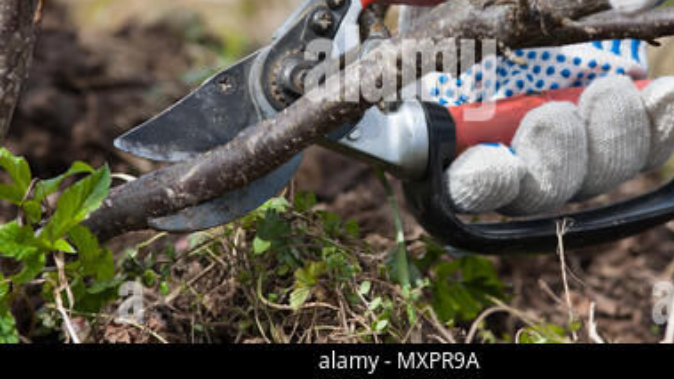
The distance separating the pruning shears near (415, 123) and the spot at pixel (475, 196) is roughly 3 cm.
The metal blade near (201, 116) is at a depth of 50 cm.
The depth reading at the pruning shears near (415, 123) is 50 cm.
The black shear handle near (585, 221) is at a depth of 52 cm.
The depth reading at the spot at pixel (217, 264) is 53 cm.
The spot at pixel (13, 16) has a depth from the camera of 47 cm.
